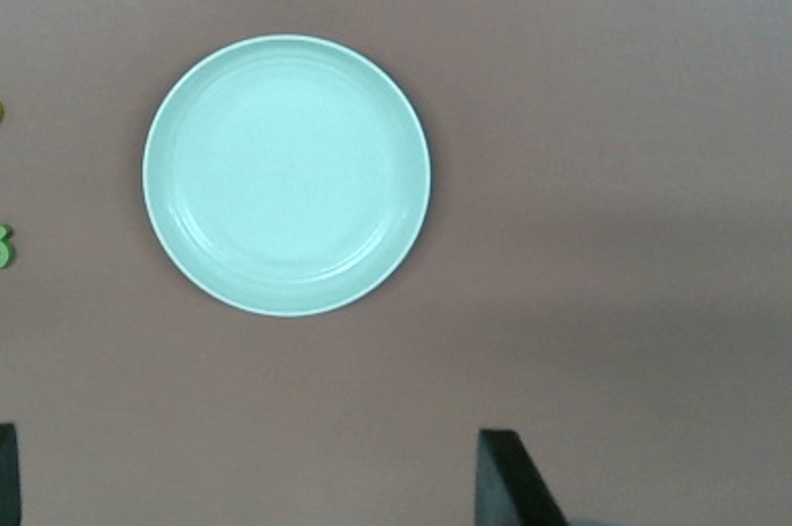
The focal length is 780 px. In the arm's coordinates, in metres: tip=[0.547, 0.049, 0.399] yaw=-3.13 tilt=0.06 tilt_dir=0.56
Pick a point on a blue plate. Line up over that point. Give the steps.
Blue plate: pixel (286, 179)
Going straight down, the gripper lands at: (315, 164)
Offset right in the image ≈ -0.021 m
Offset up in the image ≈ -0.011 m
Image right, in the arm's axes = (cos(yaw), sin(yaw)) = (cos(-3.13), sin(-3.13)) = (-1.000, -0.012)
Image up, in the arm's axes = (-sin(yaw), cos(yaw)) = (0.012, -1.000)
Move = offset right × image right + offset up × image up = -0.021 × (-1.000, -0.012) + (-0.011) × (0.012, -1.000) = (0.021, 0.011) m
Goal = tip + move = (0.547, 0.049) + (0.021, 0.011) = (0.568, 0.060) m
Distance to move = √(0.021² + 0.011²) = 0.024 m
Lined up to begin with (within 0.02 m)? 0.024 ≥ 0.02, so no
